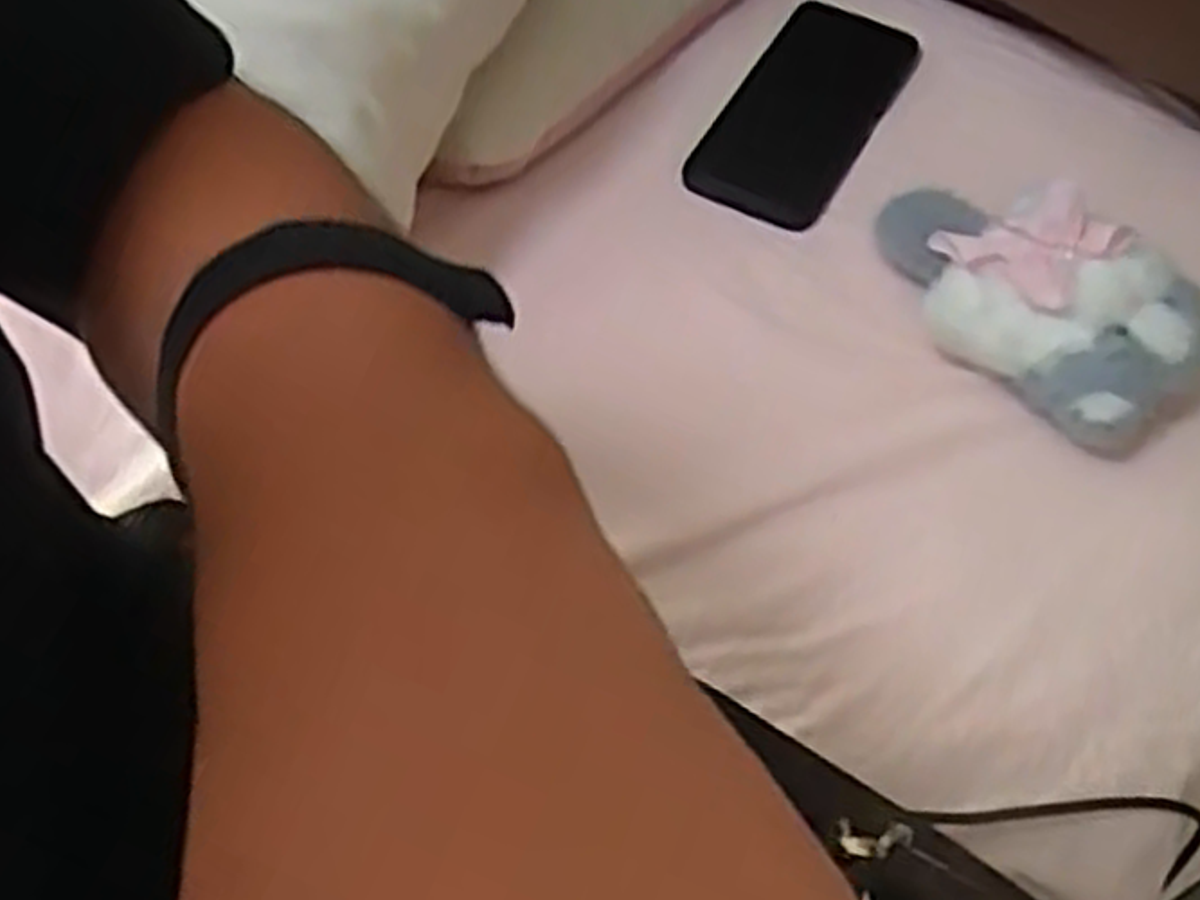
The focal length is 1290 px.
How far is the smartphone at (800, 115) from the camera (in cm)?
73.9
